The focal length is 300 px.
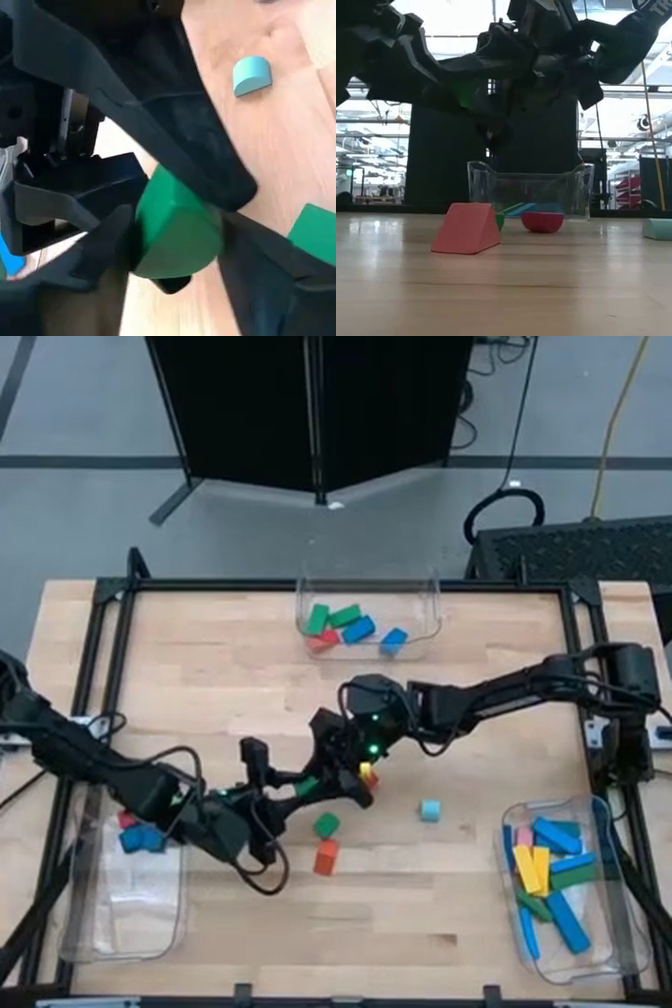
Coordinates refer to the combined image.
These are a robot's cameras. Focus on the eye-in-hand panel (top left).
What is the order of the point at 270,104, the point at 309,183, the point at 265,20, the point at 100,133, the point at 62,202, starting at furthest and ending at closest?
the point at 100,133 → the point at 265,20 → the point at 270,104 → the point at 309,183 → the point at 62,202

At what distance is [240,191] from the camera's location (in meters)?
0.077

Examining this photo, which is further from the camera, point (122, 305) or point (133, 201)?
point (133, 201)

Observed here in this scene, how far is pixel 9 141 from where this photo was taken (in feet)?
0.436

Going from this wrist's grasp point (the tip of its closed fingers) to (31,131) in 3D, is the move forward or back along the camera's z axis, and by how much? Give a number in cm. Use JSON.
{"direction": "forward", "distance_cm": 1.9}

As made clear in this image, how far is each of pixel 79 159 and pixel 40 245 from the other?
60mm

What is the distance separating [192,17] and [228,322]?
1.285ft

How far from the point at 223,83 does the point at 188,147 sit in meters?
0.270

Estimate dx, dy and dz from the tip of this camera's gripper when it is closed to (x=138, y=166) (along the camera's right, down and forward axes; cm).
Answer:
(-1.7, -2.1, 3.8)

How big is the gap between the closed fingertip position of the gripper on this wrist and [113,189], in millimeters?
35

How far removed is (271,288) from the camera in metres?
0.071

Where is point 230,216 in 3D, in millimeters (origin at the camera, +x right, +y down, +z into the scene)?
(19, 15, 97)

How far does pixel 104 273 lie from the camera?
61mm

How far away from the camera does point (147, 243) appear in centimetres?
8.4

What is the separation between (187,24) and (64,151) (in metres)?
0.364

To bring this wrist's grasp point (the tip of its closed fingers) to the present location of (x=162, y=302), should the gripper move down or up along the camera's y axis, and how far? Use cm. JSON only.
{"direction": "down", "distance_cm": 8.9}

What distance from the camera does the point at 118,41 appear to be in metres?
0.097

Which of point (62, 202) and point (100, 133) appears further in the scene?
point (100, 133)

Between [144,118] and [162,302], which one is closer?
[144,118]

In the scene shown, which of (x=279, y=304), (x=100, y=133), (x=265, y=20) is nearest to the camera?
(x=279, y=304)

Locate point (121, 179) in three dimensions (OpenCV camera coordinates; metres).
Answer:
(-0.021, 0.005, 0.136)

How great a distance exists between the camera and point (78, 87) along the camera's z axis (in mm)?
90

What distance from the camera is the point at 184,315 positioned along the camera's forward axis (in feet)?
0.744

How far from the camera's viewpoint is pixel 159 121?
0.079 metres

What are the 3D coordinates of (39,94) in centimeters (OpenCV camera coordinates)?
(-5.3, -3.0, 12.1)

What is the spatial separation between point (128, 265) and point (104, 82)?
5.4 centimetres
